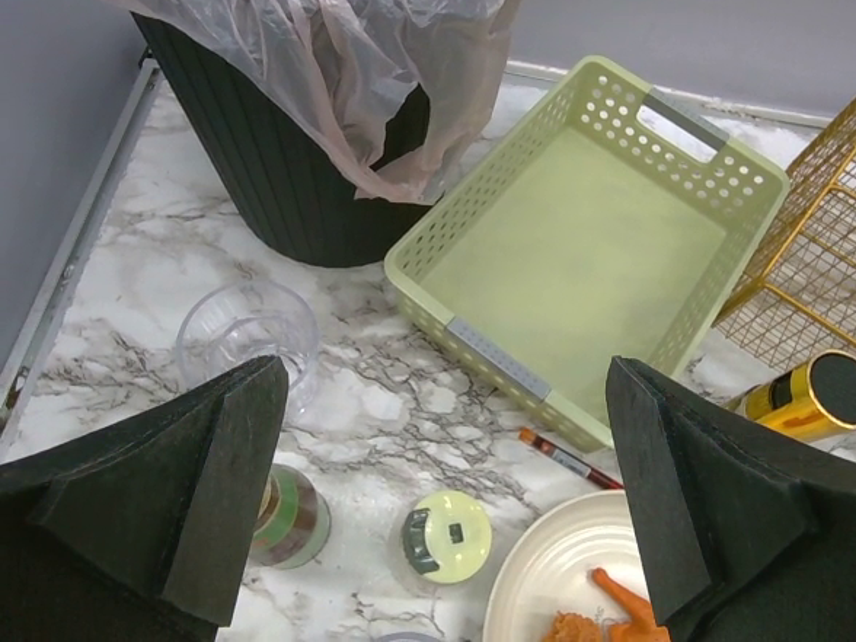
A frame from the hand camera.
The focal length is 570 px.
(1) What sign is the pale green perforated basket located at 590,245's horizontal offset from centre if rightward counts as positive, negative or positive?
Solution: positive
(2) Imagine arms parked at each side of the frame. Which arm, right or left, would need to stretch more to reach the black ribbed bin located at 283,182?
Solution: right
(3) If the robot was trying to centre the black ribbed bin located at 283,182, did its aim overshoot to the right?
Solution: yes
